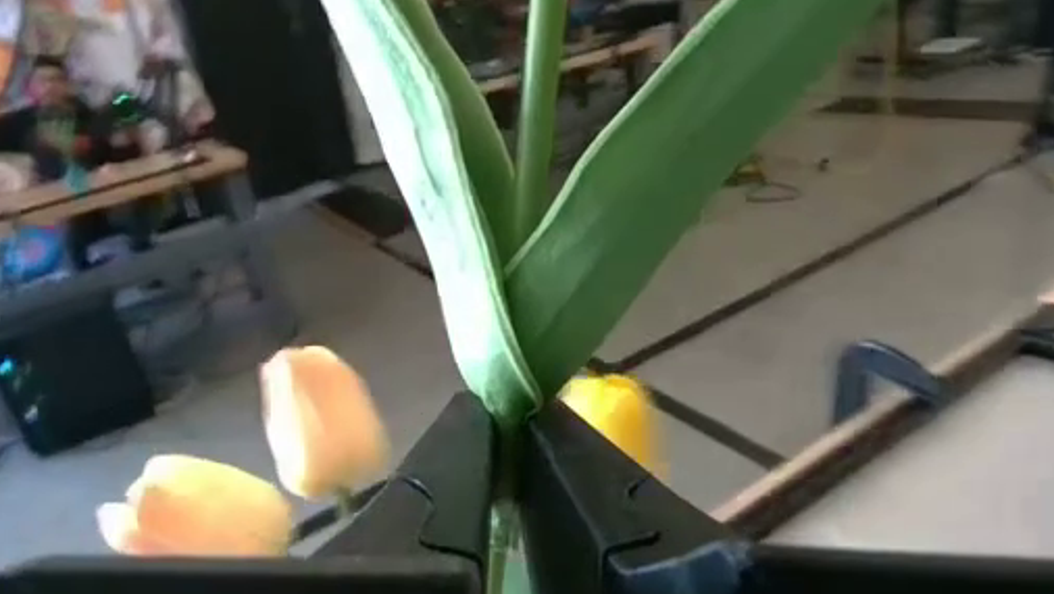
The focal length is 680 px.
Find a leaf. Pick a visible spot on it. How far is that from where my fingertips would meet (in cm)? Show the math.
Where the fingertips would meet: at (504, 428), depth ≈ 11.0 cm
Leaf: at (725, 86), depth ≈ 9.1 cm
Forward = object depth − fingertip depth = 9.1 − 11.0 = -1.9 cm
Right of the fingertips ≈ 2.8 cm
Down from the fingertips ≈ -4.9 cm
Distance = √(forward² + right² + down²) = √((-1.9)² + 2.8² + (-4.9)²) = 6.0 cm
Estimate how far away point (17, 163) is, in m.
3.00
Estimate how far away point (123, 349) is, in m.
2.64
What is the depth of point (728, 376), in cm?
217.1
